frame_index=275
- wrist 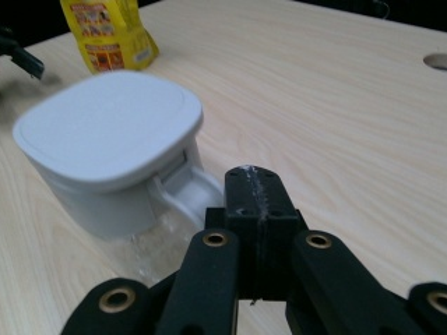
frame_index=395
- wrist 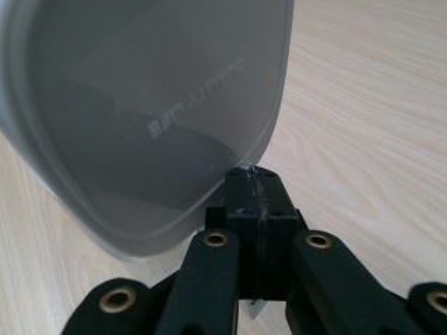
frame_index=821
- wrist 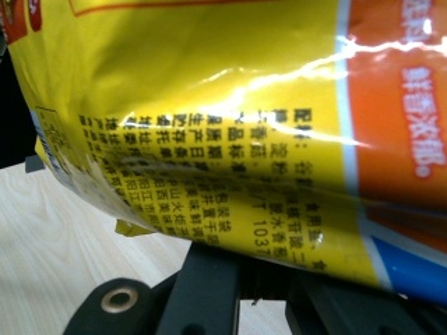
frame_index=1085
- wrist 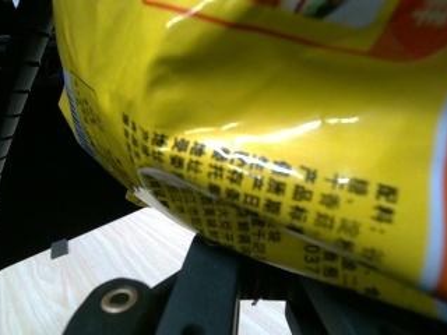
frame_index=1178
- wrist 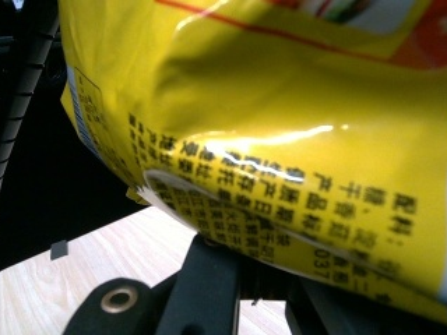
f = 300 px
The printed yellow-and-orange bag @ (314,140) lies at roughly 2.1 inches from the camera.
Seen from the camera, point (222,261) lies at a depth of 2.7 inches.
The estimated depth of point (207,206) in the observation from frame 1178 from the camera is 2.5 inches.
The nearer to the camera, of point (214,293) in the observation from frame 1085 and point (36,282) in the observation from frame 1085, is point (214,293) in the observation from frame 1085.
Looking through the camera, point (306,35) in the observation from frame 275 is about 18.0 inches away.
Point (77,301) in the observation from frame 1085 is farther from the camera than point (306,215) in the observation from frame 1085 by 10.3 inches.
